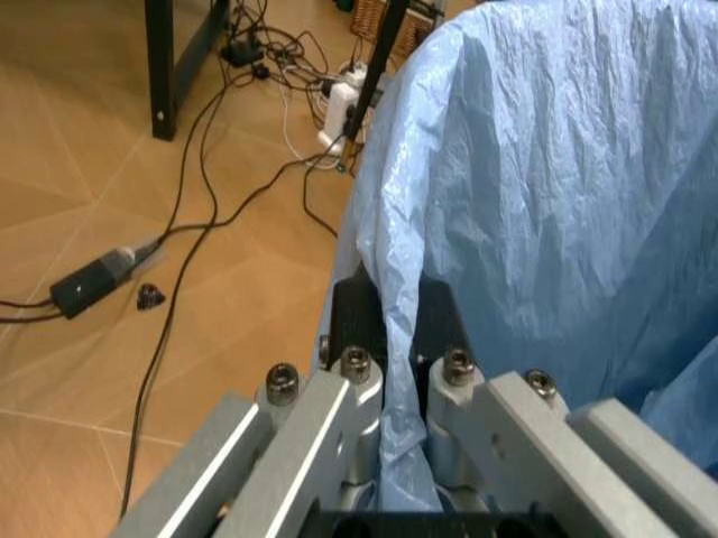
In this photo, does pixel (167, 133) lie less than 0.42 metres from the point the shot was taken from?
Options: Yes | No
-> No
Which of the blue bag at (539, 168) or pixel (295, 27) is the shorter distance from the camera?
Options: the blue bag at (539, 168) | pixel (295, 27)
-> the blue bag at (539, 168)
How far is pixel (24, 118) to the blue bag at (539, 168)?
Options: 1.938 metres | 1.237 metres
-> 1.237 metres
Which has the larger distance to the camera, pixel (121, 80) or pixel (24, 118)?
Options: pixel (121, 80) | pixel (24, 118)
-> pixel (121, 80)
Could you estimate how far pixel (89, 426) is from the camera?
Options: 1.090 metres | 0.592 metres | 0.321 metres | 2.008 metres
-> 0.592 metres
